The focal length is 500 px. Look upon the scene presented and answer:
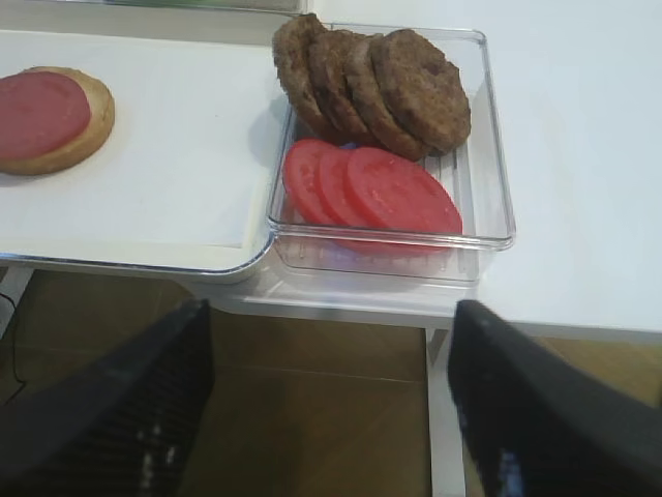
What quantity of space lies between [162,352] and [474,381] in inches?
2.41

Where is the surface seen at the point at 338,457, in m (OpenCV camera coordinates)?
(0.010, 0.451, 1.023)

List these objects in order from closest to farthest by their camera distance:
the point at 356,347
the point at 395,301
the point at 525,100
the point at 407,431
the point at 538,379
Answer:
1. the point at 538,379
2. the point at 395,301
3. the point at 525,100
4. the point at 407,431
5. the point at 356,347

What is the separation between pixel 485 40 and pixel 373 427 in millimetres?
879

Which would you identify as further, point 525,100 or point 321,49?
point 525,100

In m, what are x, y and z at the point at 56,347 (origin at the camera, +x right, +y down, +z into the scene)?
(-0.625, 0.257, 1.147)

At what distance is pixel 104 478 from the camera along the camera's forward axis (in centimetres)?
6.8

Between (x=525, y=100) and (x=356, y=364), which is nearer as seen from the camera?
(x=525, y=100)

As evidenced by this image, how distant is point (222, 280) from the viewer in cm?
28.4

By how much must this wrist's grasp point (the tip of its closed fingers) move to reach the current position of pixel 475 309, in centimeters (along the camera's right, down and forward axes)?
(3.2, -0.8, -1.1)

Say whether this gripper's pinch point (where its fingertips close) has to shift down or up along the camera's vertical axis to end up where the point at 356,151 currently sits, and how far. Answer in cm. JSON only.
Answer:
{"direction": "up", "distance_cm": 7.6}

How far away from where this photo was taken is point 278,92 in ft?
1.32

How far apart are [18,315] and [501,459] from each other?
1.35 metres

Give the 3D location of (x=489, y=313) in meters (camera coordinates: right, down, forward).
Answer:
(0.034, 0.017, 0.110)

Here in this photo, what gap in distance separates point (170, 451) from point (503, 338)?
0.219 ft

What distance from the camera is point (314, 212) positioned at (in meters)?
0.28

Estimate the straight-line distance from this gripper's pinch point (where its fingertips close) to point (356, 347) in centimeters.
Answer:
106.8

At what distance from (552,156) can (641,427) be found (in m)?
0.34

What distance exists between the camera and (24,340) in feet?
3.80

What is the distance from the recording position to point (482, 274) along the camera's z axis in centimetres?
30.9

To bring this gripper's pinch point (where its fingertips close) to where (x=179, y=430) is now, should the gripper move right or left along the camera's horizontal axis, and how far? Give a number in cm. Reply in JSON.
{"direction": "left", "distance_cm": 3.0}

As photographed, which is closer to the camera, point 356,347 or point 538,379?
point 538,379

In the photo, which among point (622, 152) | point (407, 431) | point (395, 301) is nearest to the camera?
point (395, 301)

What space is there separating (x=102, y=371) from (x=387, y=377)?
3.582 ft

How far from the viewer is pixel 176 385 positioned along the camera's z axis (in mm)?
98

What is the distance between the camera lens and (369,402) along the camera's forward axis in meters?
1.09

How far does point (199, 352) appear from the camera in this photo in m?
0.11
